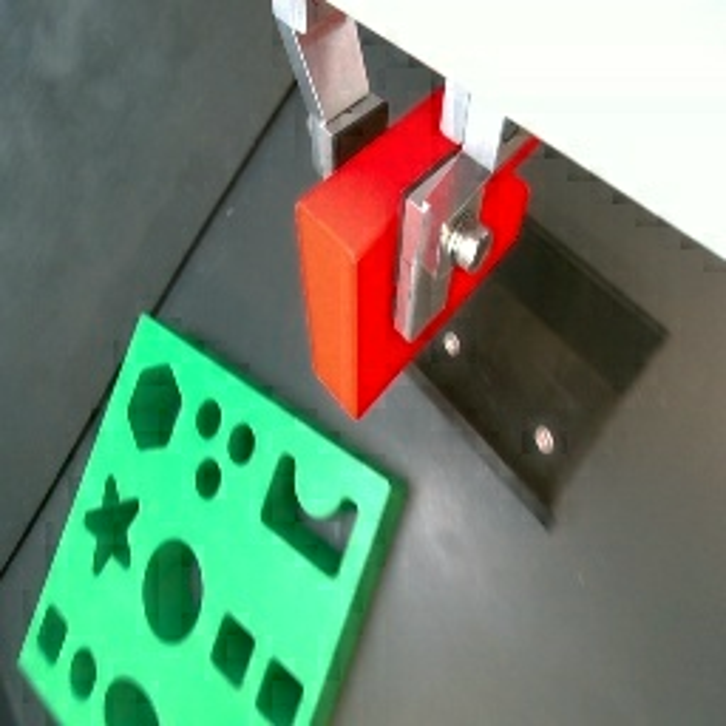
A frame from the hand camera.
Input: Check the photo: how much farther is the point at (197, 588) than the point at (228, 509)? Round it.
Output: approx. 5 cm
Input: Check the photo: how much farther is the point at (41, 114) than the point at (438, 616)? Round it.
Output: approx. 5 cm
